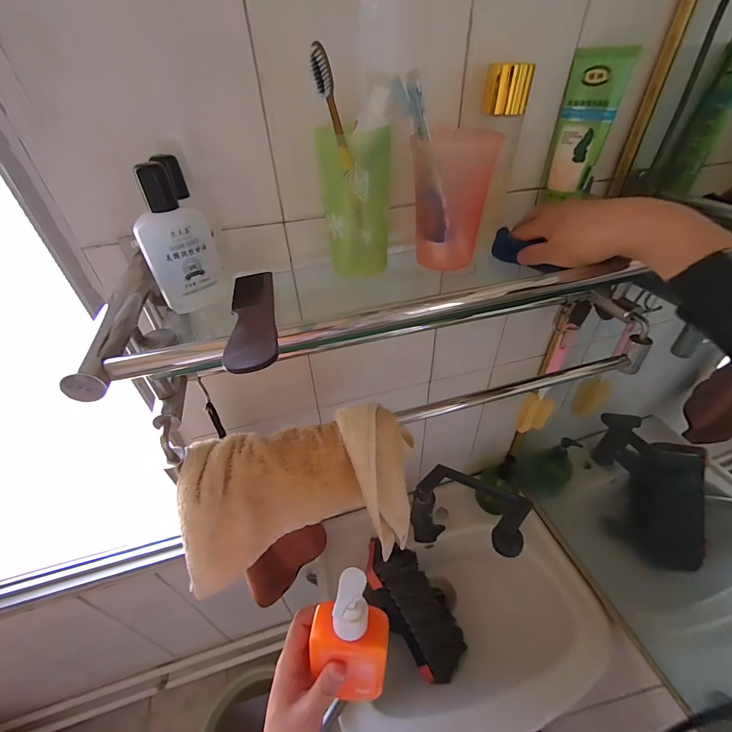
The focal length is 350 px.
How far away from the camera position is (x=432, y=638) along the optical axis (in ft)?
2.115

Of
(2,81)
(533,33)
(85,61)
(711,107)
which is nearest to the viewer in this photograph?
(2,81)

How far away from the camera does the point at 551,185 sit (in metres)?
0.424

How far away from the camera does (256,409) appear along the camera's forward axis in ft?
2.087

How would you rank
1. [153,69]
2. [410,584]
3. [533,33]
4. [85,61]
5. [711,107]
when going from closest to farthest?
1. [85,61]
2. [153,69]
3. [533,33]
4. [711,107]
5. [410,584]

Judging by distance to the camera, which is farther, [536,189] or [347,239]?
[536,189]

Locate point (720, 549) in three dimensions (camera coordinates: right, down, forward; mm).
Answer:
(840, 435, 824)

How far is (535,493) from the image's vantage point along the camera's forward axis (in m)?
0.782

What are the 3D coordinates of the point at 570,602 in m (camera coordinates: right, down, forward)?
(0.395, 0.458, 0.673)

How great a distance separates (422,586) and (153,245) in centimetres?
71.9

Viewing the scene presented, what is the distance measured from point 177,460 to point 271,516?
130mm

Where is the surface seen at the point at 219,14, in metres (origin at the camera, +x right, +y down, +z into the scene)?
(-0.146, -0.351, 0.348)

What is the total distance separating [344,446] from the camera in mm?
357

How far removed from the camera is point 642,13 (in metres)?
0.379

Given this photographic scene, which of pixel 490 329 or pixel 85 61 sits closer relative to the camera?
pixel 85 61

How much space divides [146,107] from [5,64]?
0.097 metres

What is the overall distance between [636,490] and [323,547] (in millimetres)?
763

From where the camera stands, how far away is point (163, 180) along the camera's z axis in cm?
27.8

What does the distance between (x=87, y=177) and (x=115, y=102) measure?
0.234ft

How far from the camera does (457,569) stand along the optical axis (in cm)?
82.0

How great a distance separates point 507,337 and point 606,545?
71.0 cm

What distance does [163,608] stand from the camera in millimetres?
963

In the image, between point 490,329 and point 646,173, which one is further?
point 490,329
